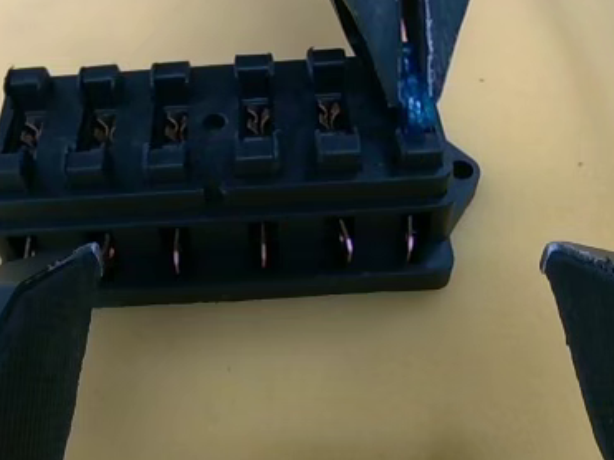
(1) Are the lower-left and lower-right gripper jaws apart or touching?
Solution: Apart
(2) Give me the range from the camera to the surface at [227, 177]. [cm]
Solution: 12.2
(3) What's the camera's distance to the blue fuse near [414, 108], in cm?
Solution: 12.2
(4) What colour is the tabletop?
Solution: Tan, or yellowish beige
(5) Guess how far the surface at [594, 161] is from the lens. [cm]
Solution: 15.0
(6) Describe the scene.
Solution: A black fuse holder with a row of slots and metal terminals lies on a plain tan surface. A dark tool at the top holds a small translucent blue piece at the rightmost slot. Dark gripper fingers show at the lower left and lower right edges.
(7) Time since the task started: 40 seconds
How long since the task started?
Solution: 40 seconds
(8) How far away from the viewer does the surface at [308, 310] sit, in cm?
Solution: 13.5
